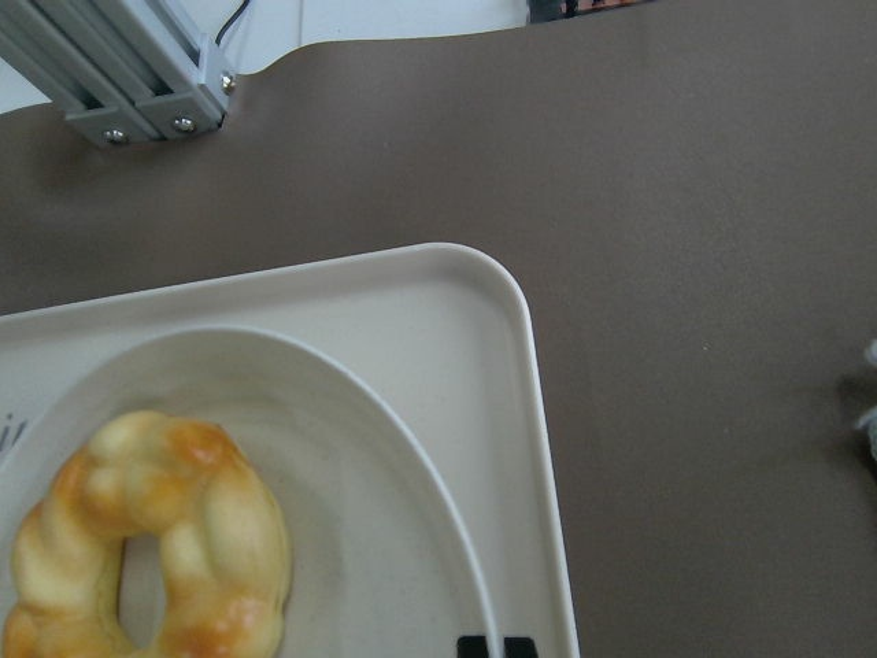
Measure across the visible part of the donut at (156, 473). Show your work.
Real size ≈ 8.2 cm
Edges: (17, 534), (285, 534)
Apparent size = 285 − 17 = 268 px
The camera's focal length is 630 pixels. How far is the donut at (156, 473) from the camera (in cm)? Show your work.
Distance from the camera = focal length × real size / apparent size = 630 × 8.2 / 268 = 19.3 cm
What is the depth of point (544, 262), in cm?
23.5
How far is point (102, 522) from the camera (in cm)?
18.5
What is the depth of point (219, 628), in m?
0.168
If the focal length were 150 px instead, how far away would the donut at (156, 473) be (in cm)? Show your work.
Distance from the camera = focal length × real size / apparent size = 150 × 8.2 / 268 = 4.6 cm
